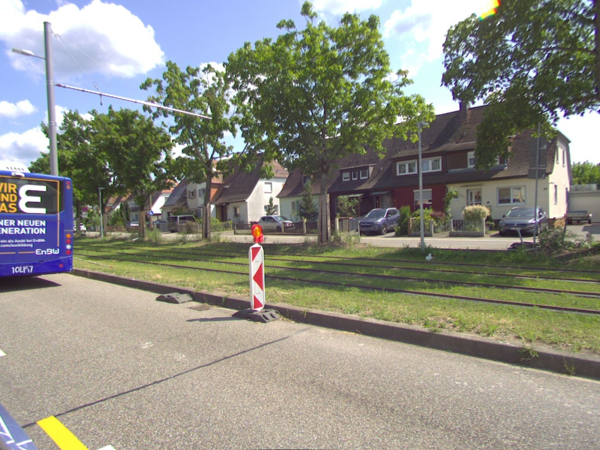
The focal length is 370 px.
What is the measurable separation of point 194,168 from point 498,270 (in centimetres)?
2071

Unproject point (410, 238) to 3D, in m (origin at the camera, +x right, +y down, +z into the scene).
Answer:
(6.65, 0.78, 22.68)

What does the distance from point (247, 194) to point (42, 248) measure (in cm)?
3504

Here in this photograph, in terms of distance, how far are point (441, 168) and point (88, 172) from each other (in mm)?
31982

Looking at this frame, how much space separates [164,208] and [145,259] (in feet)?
147

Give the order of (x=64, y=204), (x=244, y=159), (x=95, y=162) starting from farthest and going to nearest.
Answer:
(x=95, y=162), (x=244, y=159), (x=64, y=204)

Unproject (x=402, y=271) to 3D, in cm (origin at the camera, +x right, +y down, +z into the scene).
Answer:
(281, 124, 1033)

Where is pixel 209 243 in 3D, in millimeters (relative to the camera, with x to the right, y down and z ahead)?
(-5766, 1141, 23676)

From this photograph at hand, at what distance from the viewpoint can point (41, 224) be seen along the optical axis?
28.8ft

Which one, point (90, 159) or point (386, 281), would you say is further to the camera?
point (90, 159)

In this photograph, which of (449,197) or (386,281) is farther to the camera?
(449,197)

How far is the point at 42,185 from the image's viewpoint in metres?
8.79

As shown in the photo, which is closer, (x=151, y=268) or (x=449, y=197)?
(x=151, y=268)

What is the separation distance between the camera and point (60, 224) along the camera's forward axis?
904cm

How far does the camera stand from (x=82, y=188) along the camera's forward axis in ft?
31.2

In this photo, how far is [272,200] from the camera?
3800cm

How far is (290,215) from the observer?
3824cm

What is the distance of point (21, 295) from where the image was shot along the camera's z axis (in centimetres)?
880

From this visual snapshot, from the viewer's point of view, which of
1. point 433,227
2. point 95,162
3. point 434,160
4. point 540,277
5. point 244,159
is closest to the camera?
point 540,277

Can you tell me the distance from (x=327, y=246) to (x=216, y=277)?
23.7 feet

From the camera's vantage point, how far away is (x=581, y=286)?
7.69 metres

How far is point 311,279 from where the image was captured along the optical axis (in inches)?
380

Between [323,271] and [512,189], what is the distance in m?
19.8
